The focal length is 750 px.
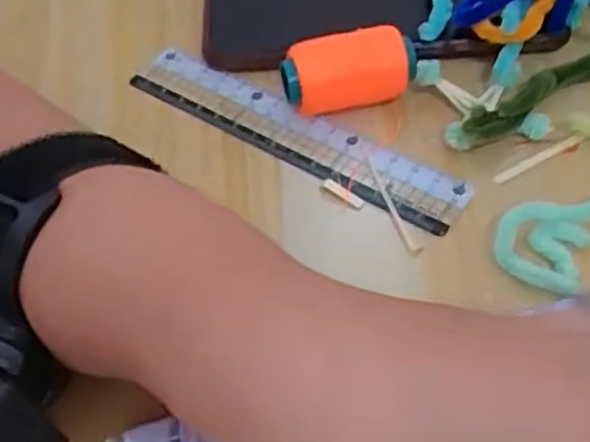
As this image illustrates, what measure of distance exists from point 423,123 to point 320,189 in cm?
5.9

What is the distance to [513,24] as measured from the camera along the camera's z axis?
319 millimetres

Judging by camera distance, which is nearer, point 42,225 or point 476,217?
point 42,225

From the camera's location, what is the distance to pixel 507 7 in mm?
321

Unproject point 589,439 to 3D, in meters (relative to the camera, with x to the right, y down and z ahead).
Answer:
(0.065, 0.048, 0.163)

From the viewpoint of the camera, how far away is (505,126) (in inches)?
11.96

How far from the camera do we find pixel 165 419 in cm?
23.5

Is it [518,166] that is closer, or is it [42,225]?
[42,225]

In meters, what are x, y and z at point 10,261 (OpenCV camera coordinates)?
(-0.077, 0.011, 0.207)

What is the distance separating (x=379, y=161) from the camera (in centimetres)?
30.6

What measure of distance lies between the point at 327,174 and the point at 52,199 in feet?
0.41

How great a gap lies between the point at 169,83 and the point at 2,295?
6.10 inches

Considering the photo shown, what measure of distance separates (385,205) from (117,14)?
20.1cm

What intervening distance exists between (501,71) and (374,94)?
2.27 inches

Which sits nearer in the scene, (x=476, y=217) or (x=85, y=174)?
(x=85, y=174)

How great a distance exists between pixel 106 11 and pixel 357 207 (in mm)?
198

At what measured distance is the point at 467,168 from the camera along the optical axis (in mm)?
302

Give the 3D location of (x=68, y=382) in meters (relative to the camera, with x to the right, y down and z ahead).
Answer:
(-0.070, 0.050, 0.234)

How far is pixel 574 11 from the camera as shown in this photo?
0.33 meters

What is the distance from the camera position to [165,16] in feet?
1.31

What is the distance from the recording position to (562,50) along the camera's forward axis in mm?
343
